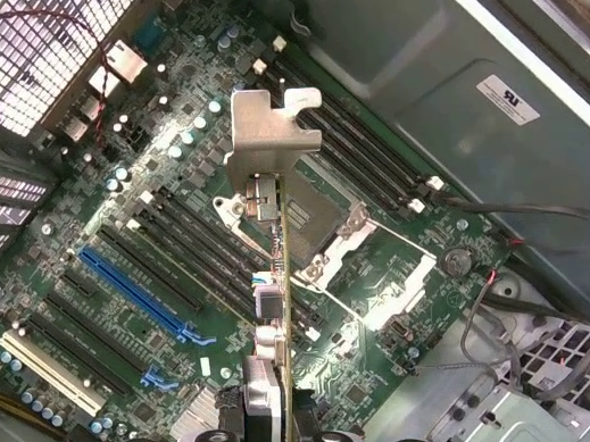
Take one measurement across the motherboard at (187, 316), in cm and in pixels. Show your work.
Real size ≈ 30.6 cm
Endpoints: (96, 434), (356, 99)
Apparent size = √((356 − 96)² + (434 − 99)²) = 424 px
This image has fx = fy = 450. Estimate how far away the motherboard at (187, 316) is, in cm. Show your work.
Distance = focal length × real size ÷ apparent size = 450 × 30.6 ÷ 424 = 32.5 cm
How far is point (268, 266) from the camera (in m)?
0.323
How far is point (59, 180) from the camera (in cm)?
31.3
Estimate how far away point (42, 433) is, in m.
0.322
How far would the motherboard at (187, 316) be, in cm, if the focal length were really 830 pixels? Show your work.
Distance = focal length × real size ÷ apparent size = 830 × 30.6 ÷ 424 = 59.9 cm
